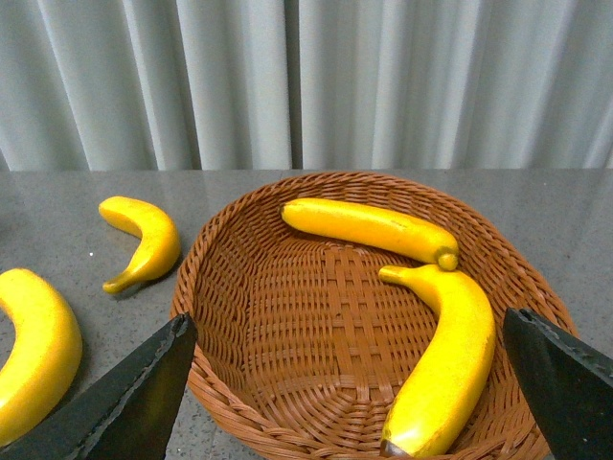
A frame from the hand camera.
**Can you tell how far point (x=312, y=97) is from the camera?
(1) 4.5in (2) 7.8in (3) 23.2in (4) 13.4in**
3

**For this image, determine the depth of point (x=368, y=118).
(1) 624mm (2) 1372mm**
1

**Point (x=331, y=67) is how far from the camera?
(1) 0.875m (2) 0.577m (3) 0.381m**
2

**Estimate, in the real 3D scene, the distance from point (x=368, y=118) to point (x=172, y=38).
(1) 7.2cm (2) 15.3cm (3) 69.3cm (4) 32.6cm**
4

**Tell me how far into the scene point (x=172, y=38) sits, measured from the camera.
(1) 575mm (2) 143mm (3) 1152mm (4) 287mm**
1

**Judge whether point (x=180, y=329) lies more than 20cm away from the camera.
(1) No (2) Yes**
1

